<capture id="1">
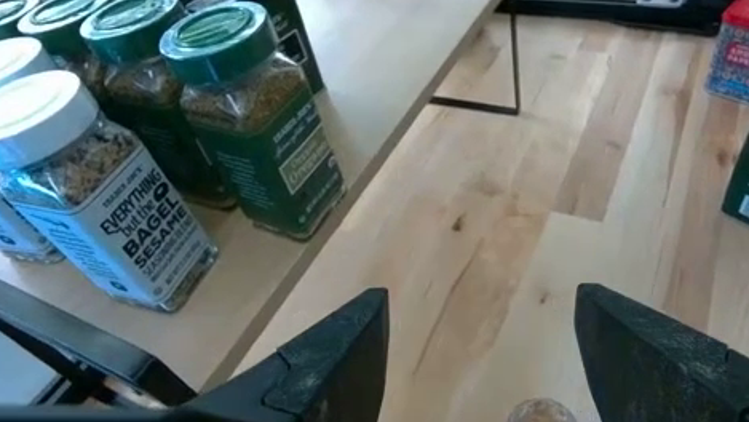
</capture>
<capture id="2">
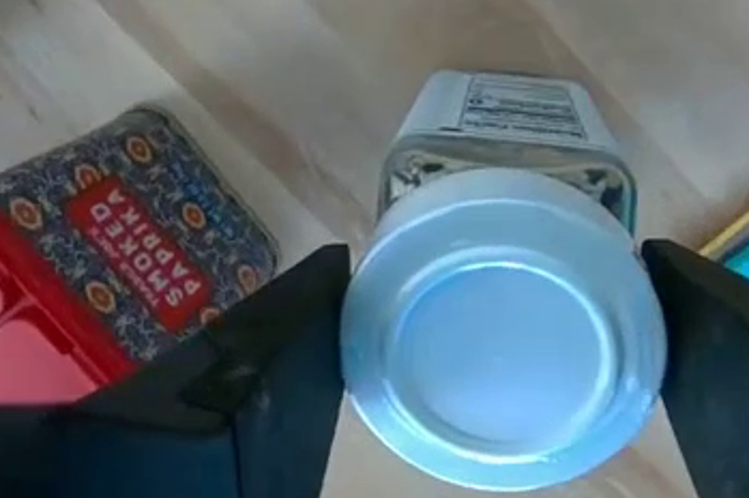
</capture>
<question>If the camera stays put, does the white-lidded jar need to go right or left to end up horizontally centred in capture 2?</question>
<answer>Left</answer>
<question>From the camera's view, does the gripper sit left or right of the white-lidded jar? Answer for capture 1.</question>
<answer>Right</answer>
